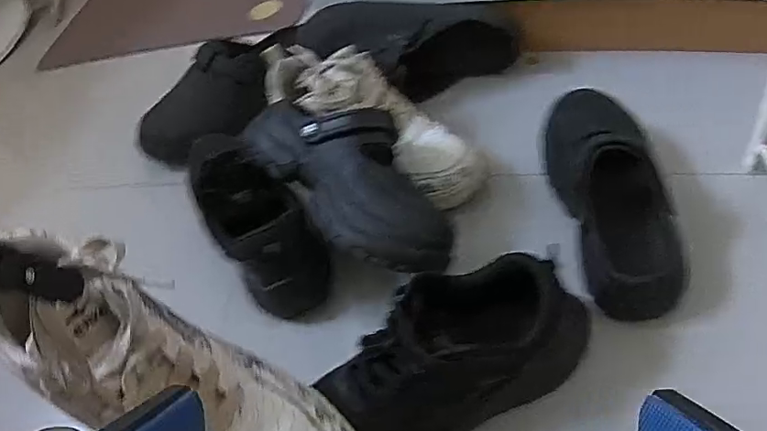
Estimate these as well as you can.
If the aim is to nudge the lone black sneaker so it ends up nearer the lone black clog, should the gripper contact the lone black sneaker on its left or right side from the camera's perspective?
left

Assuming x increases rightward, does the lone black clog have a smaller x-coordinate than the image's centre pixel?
no

